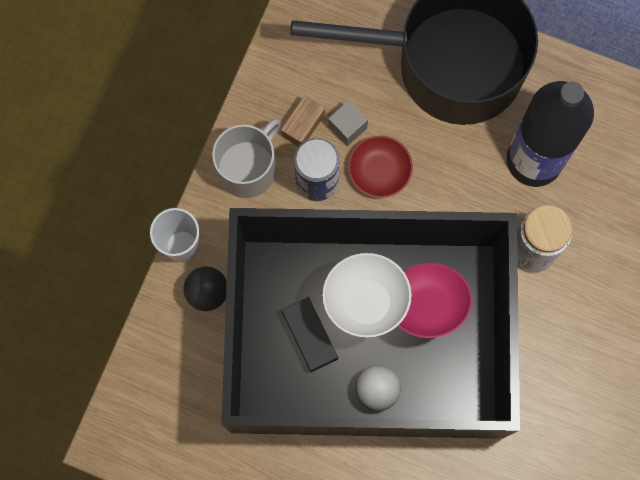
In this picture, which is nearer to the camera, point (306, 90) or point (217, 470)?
point (217, 470)

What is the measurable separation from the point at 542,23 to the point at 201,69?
1012 millimetres

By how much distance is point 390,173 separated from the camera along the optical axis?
6.365ft

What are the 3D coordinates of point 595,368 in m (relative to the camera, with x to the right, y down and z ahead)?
(0.410, 0.191, 1.876)

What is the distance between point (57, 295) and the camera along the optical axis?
285.8cm

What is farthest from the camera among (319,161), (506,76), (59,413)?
(59,413)

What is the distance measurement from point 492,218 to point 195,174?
0.478 m

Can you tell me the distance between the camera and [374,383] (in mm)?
1805

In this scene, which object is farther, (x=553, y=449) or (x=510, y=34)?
(x=510, y=34)

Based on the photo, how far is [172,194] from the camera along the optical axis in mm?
2907

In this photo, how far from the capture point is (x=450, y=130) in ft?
6.425

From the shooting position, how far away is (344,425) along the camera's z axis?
169.2 centimetres

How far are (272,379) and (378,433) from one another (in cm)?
18.4

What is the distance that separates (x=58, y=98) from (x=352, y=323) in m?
1.419

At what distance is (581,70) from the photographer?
1978mm

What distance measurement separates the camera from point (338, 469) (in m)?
1.847

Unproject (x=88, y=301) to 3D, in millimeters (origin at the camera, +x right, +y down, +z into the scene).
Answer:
(-524, 139, 2854)
